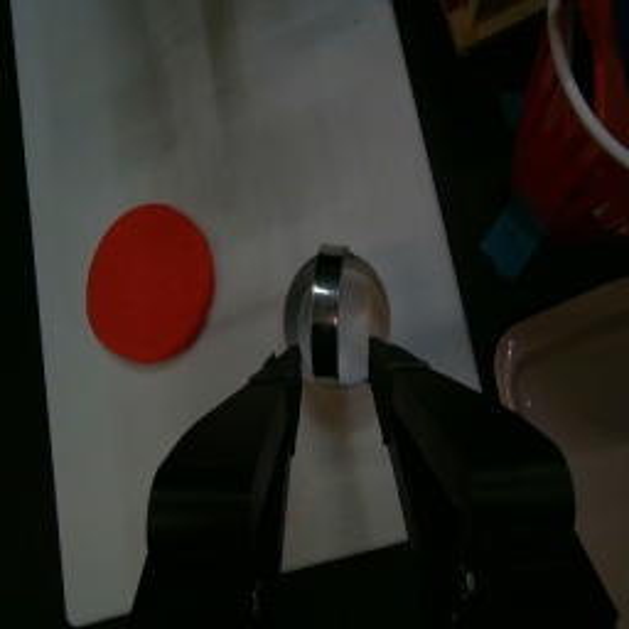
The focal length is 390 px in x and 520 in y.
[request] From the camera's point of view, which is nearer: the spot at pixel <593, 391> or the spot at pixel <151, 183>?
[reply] the spot at pixel <593, 391>
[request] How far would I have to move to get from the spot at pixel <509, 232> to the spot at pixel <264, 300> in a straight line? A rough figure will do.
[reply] 14 cm
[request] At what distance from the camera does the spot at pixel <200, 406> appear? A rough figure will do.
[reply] 23 cm
